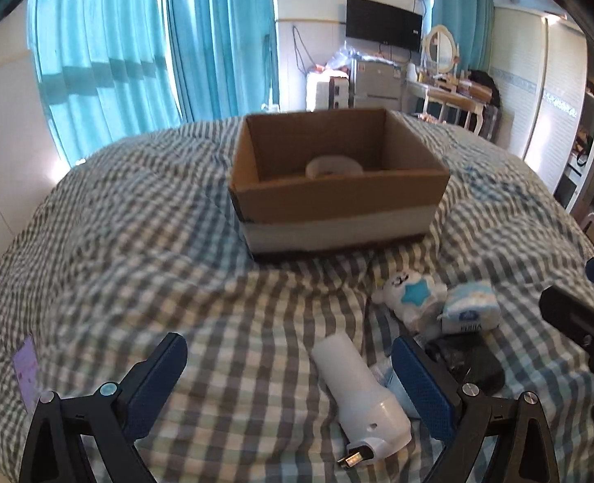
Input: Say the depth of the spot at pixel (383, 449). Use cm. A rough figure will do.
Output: 11cm.
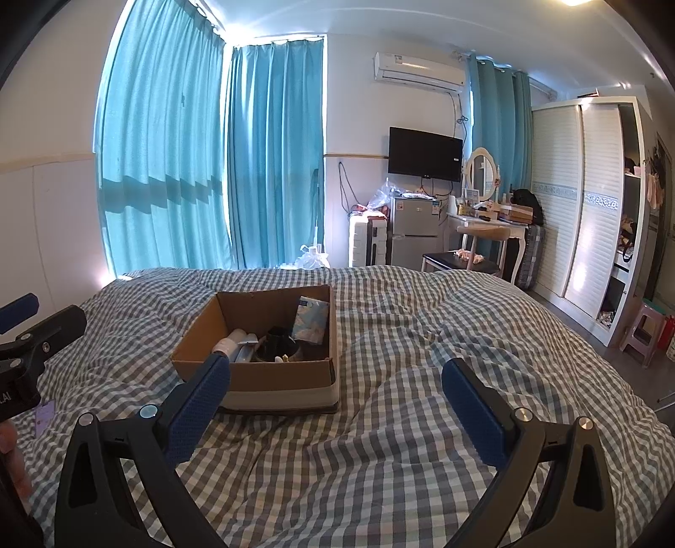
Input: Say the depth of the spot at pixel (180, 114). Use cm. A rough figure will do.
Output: 121cm.
